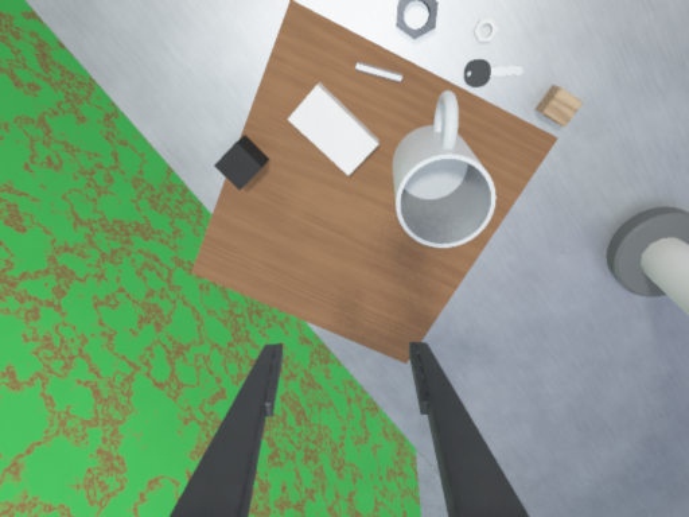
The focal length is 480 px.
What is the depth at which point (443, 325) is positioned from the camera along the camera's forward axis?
1.748 ft

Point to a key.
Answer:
[486, 72]

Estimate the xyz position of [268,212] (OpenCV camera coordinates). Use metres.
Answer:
(-0.078, -0.047, 0.486)

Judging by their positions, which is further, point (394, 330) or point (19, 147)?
point (19, 147)

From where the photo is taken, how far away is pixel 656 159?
0.44 meters

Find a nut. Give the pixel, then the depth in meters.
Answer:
(417,31), 0.390 meters

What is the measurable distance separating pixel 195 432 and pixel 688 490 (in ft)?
2.35

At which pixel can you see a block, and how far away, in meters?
(241, 162), 0.432 meters

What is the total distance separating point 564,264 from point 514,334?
96 mm

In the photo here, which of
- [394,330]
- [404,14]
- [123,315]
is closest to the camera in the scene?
[404,14]

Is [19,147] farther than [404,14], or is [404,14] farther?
[19,147]

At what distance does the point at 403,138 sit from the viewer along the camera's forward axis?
44.5cm

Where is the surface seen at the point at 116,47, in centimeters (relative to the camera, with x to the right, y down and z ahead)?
(-20.4, -18.9, 42.7)

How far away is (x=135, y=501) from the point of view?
64.5 cm

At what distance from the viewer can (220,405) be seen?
88.0 centimetres

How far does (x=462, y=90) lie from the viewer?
0.42 meters

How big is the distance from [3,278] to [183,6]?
18.80 inches

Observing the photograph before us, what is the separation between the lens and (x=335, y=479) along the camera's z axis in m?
1.07

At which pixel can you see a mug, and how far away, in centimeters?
(442, 186), 45.9 centimeters

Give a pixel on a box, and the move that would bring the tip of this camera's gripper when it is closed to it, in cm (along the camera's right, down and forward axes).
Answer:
(334, 129), offset (-0.9, -14.6, 25.7)

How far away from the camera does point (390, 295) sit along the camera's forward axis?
1.706 ft

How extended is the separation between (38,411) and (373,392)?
42.2cm
